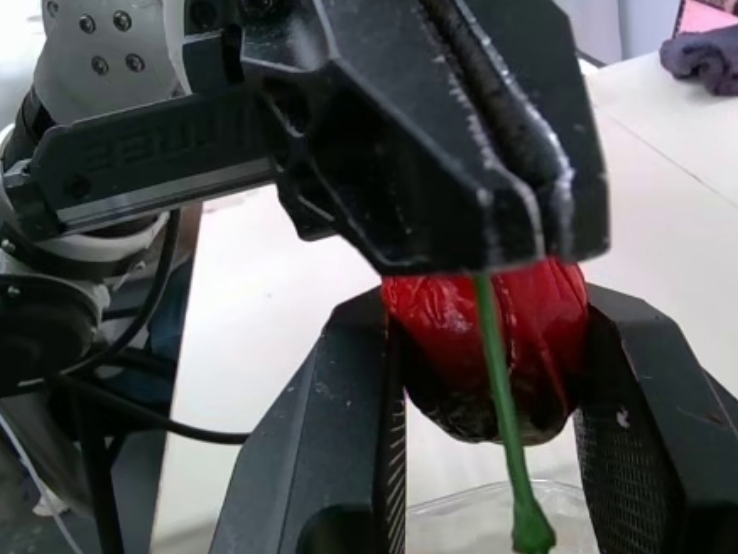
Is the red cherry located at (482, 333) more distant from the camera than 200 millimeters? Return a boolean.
False
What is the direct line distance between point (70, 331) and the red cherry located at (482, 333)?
It's about 241 millimeters.
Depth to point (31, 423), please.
I'd estimate 1077 millimeters.
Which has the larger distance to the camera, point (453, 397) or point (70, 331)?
That would be point (70, 331).
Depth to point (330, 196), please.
Close to 70 millimeters.
